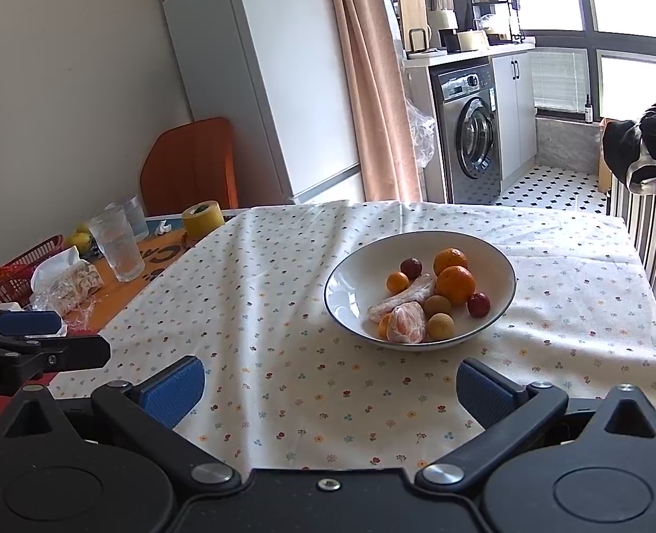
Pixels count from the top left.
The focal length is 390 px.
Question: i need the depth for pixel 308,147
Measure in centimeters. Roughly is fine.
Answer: I'd estimate 126 cm.

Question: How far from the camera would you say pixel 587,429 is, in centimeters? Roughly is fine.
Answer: 6 cm from the camera.

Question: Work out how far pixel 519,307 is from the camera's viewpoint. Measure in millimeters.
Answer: Looks like 393 mm.

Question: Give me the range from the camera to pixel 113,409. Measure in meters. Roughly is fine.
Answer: Somewhere near 0.07 m.

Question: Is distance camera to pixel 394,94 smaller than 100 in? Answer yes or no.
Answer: Yes

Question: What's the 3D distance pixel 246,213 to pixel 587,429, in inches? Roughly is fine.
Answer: Roughly 30 in in a straight line.

